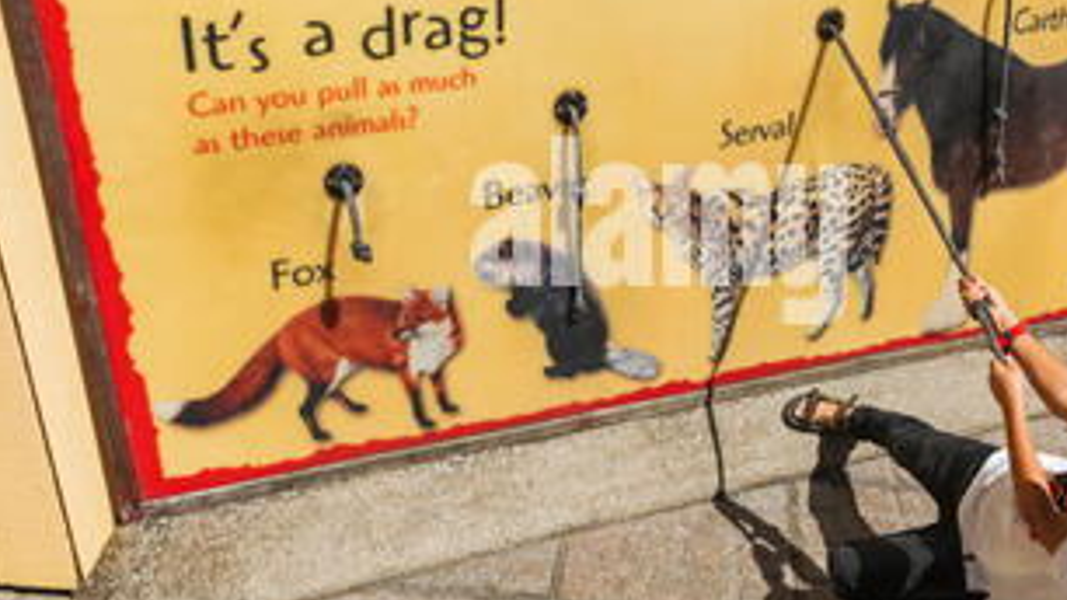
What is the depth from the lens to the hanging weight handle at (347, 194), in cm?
366.4
